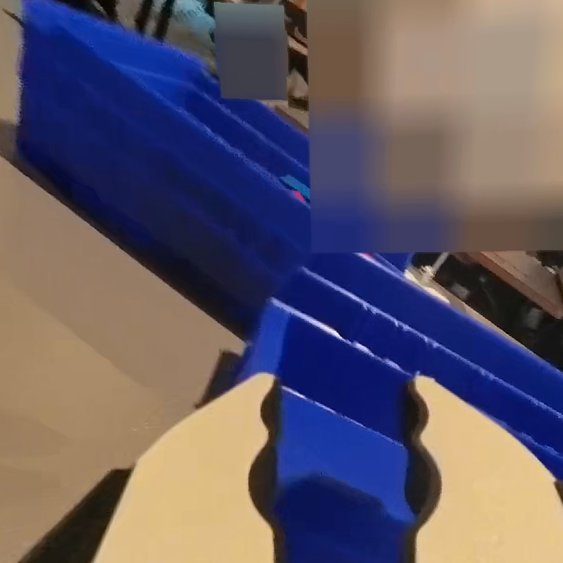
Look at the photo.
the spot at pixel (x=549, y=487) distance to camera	79 mm.
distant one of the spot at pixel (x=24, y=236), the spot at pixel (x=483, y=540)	The spot at pixel (x=24, y=236).
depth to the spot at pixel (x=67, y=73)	425 mm.
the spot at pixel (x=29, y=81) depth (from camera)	444 mm.
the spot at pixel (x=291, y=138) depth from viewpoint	581 mm.
